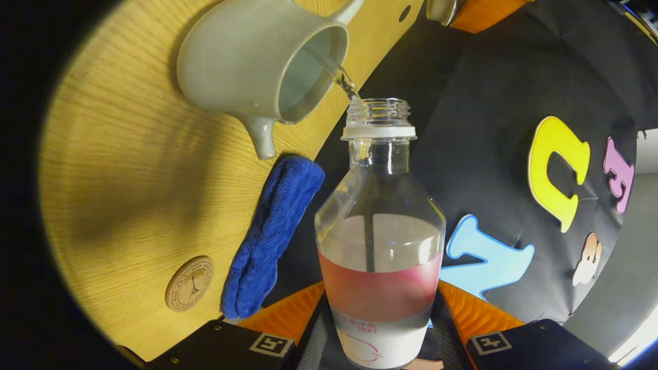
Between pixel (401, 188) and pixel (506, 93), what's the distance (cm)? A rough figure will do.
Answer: 58 cm
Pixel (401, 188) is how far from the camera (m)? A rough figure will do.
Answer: 0.08 m
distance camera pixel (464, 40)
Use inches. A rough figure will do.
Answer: 16 in
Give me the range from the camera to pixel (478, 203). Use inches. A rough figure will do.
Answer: 17 in
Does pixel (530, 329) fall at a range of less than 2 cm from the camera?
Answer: no
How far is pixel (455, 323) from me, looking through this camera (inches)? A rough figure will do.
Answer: 3 in
